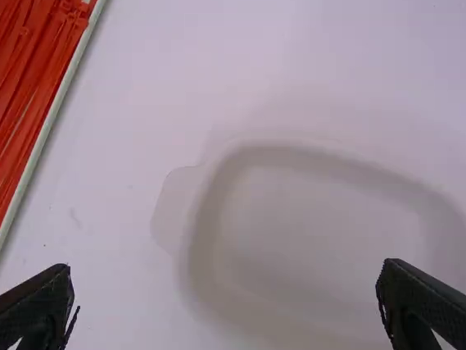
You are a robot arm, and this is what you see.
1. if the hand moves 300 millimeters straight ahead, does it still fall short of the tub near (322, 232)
No
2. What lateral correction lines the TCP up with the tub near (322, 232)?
Roughly 0.074 meters to the right.
